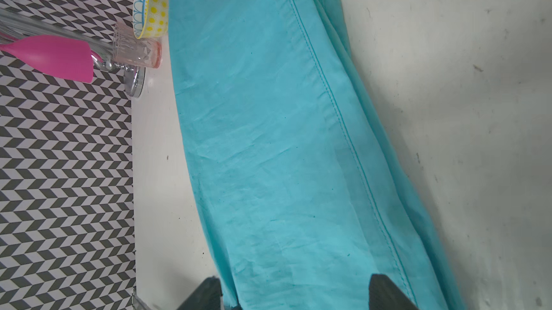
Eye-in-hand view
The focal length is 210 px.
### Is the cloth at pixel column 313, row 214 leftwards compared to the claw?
no

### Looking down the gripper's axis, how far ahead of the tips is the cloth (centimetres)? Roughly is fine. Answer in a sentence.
The cloth lies ahead of the gripper tips, along the gripper axis, by 6 cm.

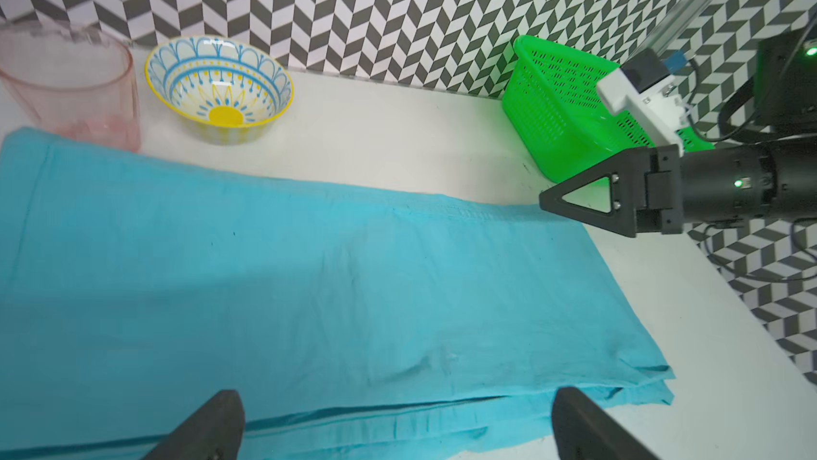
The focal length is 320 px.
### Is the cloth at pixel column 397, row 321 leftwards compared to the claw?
no

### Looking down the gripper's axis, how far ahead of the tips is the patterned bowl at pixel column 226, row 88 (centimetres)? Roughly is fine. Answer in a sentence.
The patterned bowl lies ahead of the gripper tips, along the gripper axis, by 32 cm.

